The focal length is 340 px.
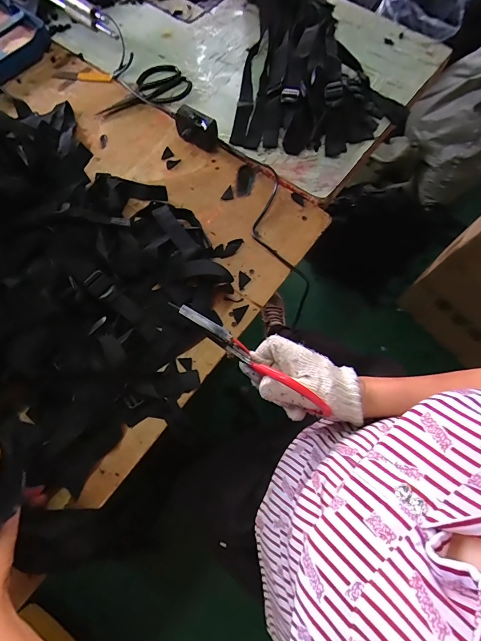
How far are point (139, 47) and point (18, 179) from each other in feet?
1.38

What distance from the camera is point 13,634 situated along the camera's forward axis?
0.906ft

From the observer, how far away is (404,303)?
1134 millimetres

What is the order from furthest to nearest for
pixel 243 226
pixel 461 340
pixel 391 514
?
pixel 461 340 > pixel 243 226 > pixel 391 514

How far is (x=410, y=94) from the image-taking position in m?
0.63

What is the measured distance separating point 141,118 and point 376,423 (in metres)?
0.60

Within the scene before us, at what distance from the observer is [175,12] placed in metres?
0.68

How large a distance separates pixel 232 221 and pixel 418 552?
1.516ft

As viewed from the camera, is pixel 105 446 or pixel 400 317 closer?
pixel 105 446

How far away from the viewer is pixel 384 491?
0.821 feet

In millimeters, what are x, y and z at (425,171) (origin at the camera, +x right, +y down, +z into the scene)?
(649, -524, 1183)

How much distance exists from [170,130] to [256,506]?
59.9 centimetres

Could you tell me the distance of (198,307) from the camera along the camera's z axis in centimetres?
48.5

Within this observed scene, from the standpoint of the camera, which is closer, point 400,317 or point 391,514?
point 391,514

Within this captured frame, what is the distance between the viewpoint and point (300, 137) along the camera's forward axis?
0.54 m

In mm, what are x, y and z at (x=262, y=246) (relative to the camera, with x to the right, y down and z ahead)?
(33, -115, 522)

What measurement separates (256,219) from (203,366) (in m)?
0.25

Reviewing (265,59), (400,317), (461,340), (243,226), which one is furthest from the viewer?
(400,317)

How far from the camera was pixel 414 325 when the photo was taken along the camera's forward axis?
1.13 metres

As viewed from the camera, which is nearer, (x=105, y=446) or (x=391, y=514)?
(x=391, y=514)

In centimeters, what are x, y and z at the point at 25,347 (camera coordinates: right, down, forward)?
(-24.6, 3.1, 38.5)

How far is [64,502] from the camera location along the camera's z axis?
1.331ft

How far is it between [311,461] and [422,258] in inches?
45.71
